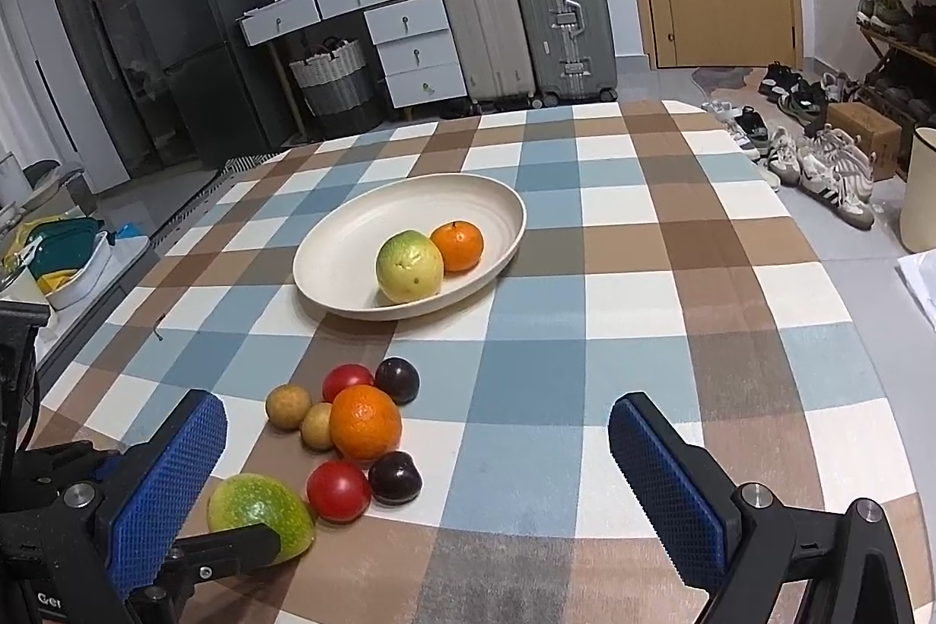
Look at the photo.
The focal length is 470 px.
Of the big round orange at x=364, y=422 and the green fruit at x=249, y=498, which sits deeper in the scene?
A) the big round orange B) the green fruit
A
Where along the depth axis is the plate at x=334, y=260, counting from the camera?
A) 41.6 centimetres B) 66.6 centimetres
A
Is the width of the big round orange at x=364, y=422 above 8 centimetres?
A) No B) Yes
A
